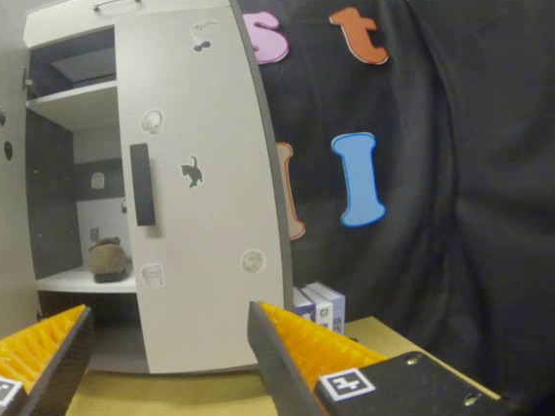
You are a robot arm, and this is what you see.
Depth reading at the spot at x=199, y=363 (millimeters)? -> 471 mm
What is the depth value of the shoe cabinet at x=127, y=7 (millimeters)? -> 505 mm
Camera-to-brown shoe at x=108, y=259 range (millimeters)? -> 547 mm
Am I right that the spot at x=260, y=25 is closer to the camera than the spot at x=227, y=8, or not? -> no
Which is nearer in depth, the spot at x=13, y=311 or the spot at x=329, y=62? -> the spot at x=13, y=311
Length of the straight line joining the brown shoe at x=108, y=259 and the shoe cabinet at x=127, y=7 (millimeters)? -> 645 mm
Would you say the spot at x=23, y=249 sits under 200 mm away from the camera? -> no
How far away from the viewer does the spot at x=213, y=100 sit (millimeters)? -> 495 mm
